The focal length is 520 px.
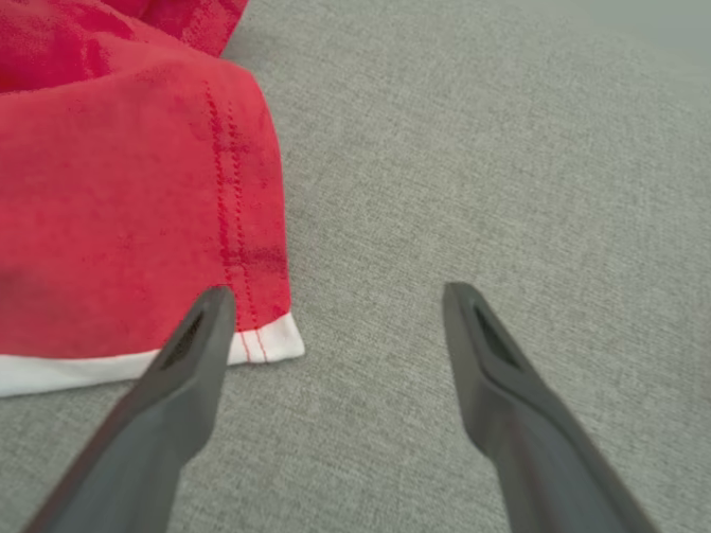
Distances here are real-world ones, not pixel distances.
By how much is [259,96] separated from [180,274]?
2.17 inches

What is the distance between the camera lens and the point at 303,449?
145 mm

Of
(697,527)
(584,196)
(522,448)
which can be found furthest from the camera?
(584,196)

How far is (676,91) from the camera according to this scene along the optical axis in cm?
30.6

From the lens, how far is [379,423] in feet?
0.502

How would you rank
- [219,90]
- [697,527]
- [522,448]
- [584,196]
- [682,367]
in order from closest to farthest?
[522,448], [219,90], [697,527], [682,367], [584,196]

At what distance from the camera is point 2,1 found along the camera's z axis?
121mm

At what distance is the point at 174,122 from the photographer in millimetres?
132

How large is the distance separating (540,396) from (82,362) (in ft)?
0.380

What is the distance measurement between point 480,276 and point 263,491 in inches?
4.00

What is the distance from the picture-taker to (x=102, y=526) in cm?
5.9

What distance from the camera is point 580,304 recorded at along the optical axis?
0.194 m

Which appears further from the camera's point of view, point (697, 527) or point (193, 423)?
point (697, 527)

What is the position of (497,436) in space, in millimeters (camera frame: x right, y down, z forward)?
(22, 26, 82)

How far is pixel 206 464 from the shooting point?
13.7 centimetres

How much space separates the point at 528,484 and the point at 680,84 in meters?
0.328

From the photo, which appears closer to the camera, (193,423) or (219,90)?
(193,423)

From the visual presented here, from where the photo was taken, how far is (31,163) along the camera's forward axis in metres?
0.117

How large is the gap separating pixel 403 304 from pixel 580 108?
6.19 inches

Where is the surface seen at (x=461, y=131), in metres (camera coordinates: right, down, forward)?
(0.045, -0.058, 0.227)

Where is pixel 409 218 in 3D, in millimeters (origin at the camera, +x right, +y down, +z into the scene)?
(19, -17, 193)

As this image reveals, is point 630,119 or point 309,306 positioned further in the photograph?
point 630,119

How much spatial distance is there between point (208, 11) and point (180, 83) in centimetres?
7.3
